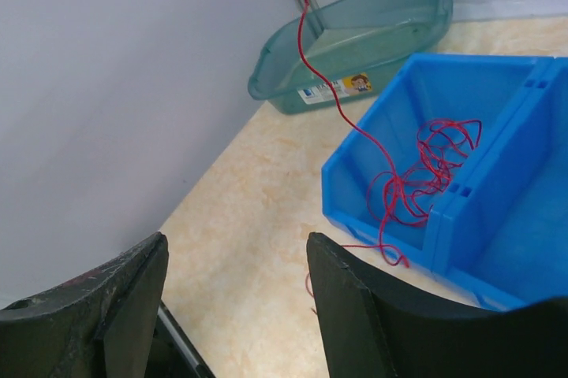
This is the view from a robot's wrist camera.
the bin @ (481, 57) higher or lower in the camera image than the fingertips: Higher
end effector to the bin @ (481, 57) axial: 281mm
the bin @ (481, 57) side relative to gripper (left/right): Right
